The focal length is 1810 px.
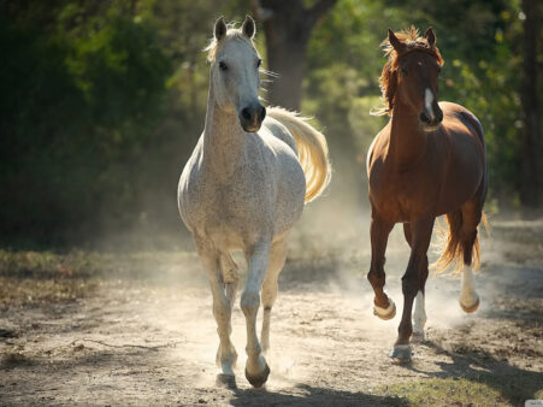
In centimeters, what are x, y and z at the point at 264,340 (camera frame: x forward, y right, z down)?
(1337, -5, 101)

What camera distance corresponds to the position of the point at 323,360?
44.5 ft

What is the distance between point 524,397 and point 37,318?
6650 mm

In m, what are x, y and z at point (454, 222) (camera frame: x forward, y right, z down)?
(16.78, 1.70, 0.17)

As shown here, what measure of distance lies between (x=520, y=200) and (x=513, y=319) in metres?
26.1

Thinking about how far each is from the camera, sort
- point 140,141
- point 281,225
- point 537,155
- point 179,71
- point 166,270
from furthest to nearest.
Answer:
1. point 179,71
2. point 537,155
3. point 140,141
4. point 166,270
5. point 281,225

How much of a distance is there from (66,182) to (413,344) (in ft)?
54.6

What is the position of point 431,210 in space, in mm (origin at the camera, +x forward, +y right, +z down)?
(14277, 1265, 52)

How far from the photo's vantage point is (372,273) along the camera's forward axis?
14755 mm

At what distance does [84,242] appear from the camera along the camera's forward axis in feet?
96.7

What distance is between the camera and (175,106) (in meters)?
41.7

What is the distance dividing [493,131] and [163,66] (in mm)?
10504

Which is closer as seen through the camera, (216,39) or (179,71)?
(216,39)

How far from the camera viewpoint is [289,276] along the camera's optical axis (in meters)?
22.5

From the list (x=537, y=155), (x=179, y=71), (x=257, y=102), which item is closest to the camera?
(x=257, y=102)

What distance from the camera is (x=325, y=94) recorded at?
6087 cm

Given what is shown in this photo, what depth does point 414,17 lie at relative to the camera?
46487mm

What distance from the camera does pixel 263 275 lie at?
11.7 meters

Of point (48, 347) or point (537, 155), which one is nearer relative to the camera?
point (48, 347)

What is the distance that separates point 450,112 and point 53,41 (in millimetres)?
16499

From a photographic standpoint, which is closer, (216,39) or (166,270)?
(216,39)

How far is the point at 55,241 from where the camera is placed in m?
29.3

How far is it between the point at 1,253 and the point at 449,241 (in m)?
10.3
